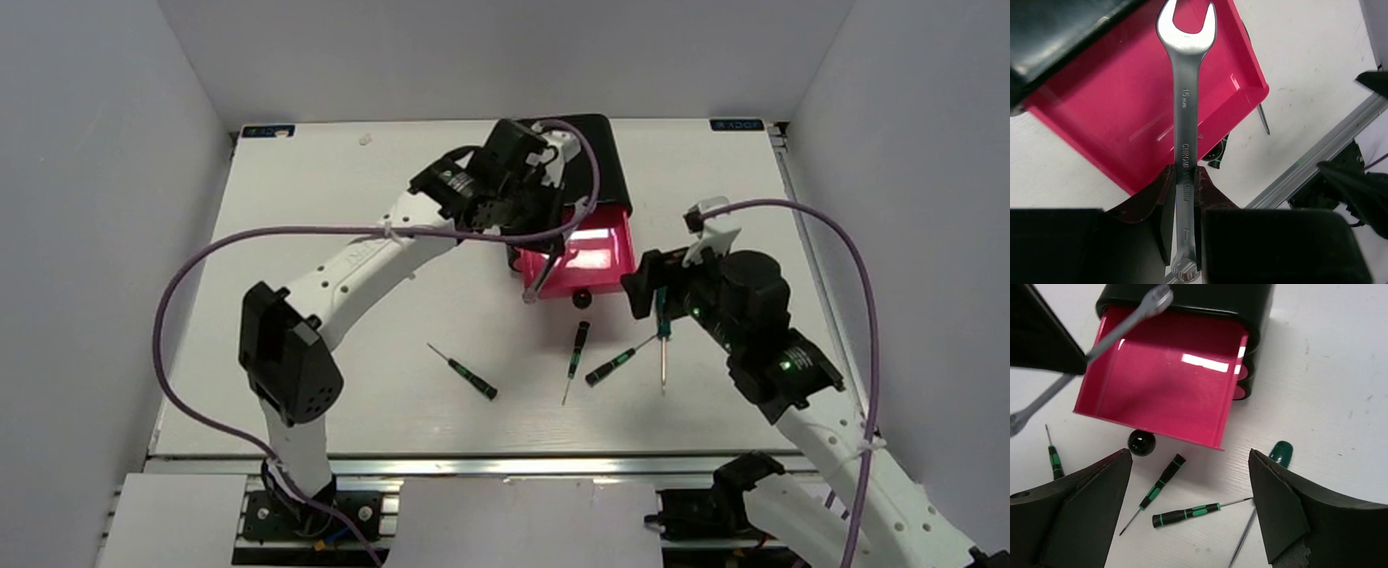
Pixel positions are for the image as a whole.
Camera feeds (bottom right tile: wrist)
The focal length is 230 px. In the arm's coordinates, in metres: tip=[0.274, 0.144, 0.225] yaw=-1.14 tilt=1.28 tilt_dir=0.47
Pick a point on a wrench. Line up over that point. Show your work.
Wrench: at (1098, 350)
Where the gripper would land: (1214, 494)
Gap right in the picture ≈ -0.078 m
Gap up in the picture ≈ 0.093 m
Picture right, in the arm's axes = (cos(yaw), sin(yaw)) = (cos(-1.14), sin(-1.14)) = (0.418, -0.909)
Picture up, in the arm's axes = (-sin(yaw), cos(yaw)) = (0.909, 0.418)
Move = gap right · picture right + gap up · picture up = -0.078 · (0.418, -0.909) + 0.093 · (0.909, 0.418) = (0.052, 0.110) m
New position = tip + move = (0.274, 0.144) + (0.052, 0.110) = (0.326, 0.254) m
Distance to move = √(0.052² + 0.110²) = 0.122 m
Lined up already (within 0.02 m)? 0.122 ≥ 0.02, so no
